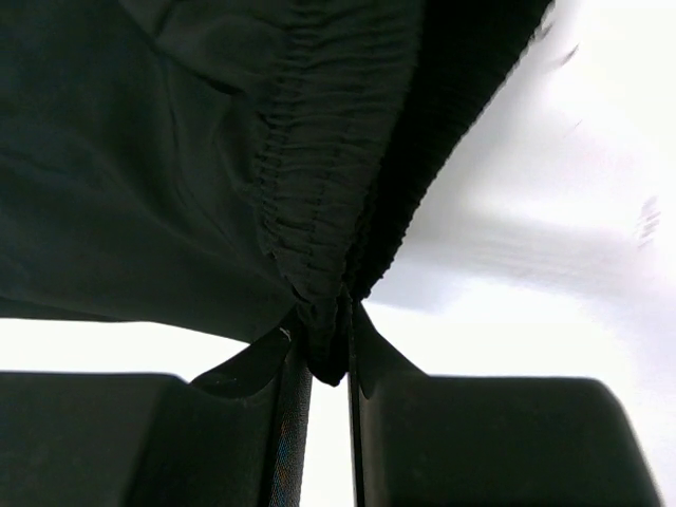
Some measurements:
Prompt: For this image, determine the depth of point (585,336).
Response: 19.3 cm

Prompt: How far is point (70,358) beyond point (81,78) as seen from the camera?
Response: 5.6 cm

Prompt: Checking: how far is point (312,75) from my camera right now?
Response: 15.3 cm

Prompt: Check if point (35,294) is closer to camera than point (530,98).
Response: no

